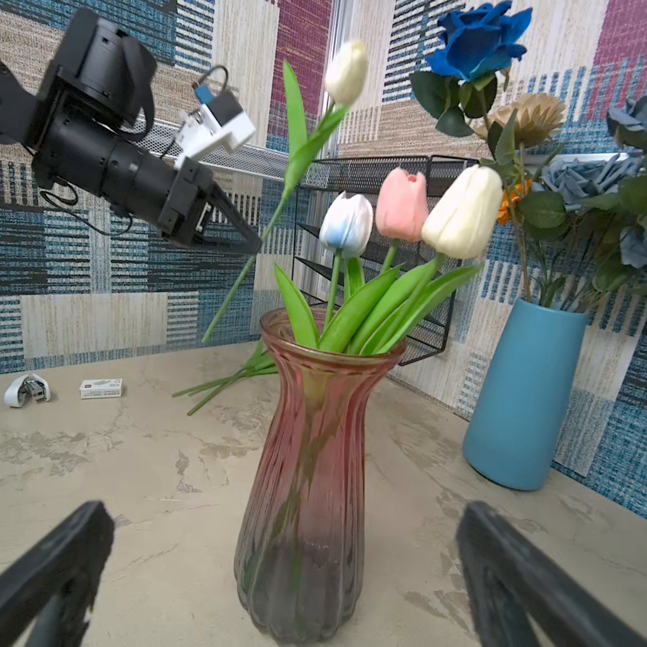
Because of the white tulip located at (461, 221), which side of the frame is the safe lane, left or right? Format: JSON
Answer: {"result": "left"}
Wiping the photo from its left edge toward its right edge, which gets reached sooner, the pink vase or the pink tulip located at (404, 190)? Format: JSON
Answer: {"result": "the pink vase"}
A gripper sweeps horizontally across the image from the left edge to the right edge. Which does it pass first, the pink tulip located at (404, 190) or the pink vase? Format: JSON
Answer: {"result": "the pink vase"}
Of the two sideways gaps around the white tulip located at (461, 221), is the gap to the left border the larger one? Format: JSON
Answer: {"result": "yes"}
